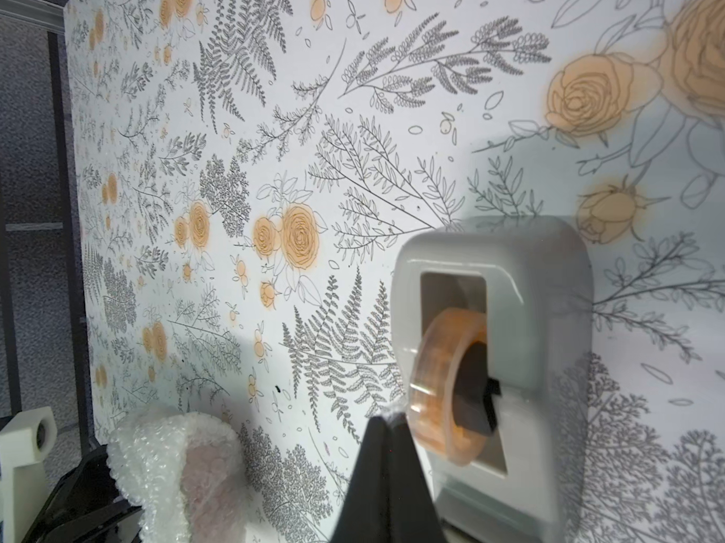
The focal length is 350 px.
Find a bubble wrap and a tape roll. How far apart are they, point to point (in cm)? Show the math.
Bubble wrap: at (175, 466), depth ≈ 23.3 cm
Tape roll: at (456, 328), depth ≈ 11.2 cm
Difference in the image plane ≈ 19.8 cm
Depth difference = 23.3 - 11.2 = 12.1 cm
Distance = sqrt(difference in the image plane^2 + depth difference^2) = sqrt(19.8^2 + 12.1^2) = 23.2 cm
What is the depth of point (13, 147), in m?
0.60
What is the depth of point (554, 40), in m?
0.13
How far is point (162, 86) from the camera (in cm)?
35.5
